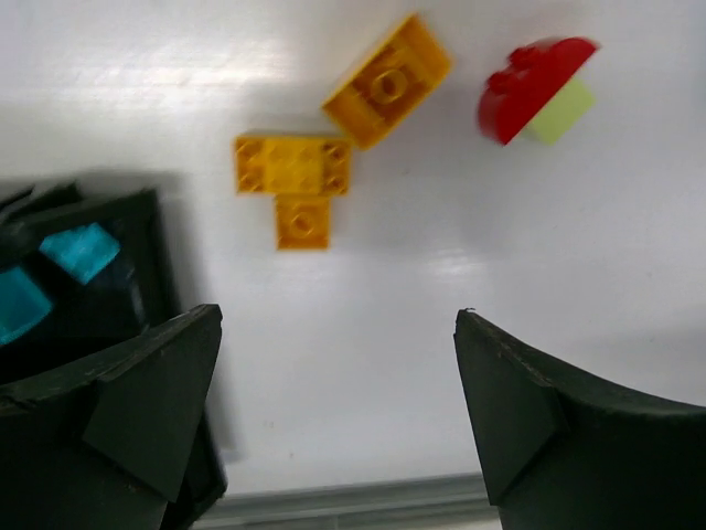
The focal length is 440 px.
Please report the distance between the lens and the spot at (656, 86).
I'd estimate 10 in.
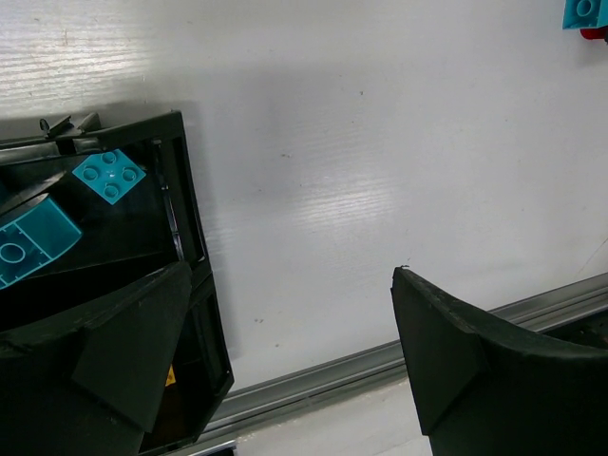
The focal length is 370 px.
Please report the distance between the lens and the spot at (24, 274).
I'd estimate 9 in.
